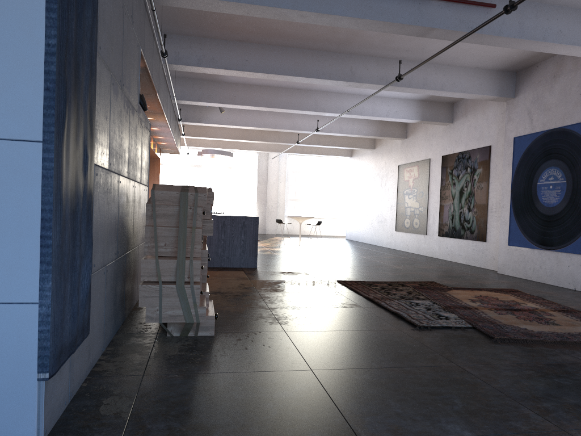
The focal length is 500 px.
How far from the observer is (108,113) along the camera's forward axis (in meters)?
3.58

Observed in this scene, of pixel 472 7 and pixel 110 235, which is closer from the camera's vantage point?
pixel 110 235

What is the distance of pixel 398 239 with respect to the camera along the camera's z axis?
52.3 ft

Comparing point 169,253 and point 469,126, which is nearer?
point 169,253

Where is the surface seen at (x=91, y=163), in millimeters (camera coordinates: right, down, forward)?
(-1250, -372, 2844)

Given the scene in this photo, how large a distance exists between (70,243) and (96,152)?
941 mm

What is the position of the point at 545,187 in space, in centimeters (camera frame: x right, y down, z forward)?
(412, -74, 886)

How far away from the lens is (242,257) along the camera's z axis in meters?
9.37

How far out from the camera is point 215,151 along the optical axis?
14.5 meters

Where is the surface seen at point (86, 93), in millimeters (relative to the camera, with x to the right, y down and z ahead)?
(-1217, -731, 2712)

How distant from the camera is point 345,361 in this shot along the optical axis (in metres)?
3.67

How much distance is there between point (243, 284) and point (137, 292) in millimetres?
1868

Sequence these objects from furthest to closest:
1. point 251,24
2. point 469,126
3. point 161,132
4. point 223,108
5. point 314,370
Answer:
point 223,108
point 469,126
point 161,132
point 251,24
point 314,370

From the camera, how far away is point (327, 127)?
15.0 metres

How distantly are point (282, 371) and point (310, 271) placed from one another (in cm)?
587

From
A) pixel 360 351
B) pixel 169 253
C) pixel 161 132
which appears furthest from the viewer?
pixel 161 132

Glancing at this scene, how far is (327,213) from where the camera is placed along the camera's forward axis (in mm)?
24134

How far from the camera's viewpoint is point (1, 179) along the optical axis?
2.14 meters

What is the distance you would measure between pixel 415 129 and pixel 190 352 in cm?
1246

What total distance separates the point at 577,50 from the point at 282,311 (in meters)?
5.44

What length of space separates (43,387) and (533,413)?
2537 mm

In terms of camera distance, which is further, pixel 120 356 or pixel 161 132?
pixel 161 132

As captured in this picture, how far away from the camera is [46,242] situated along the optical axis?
2192 mm
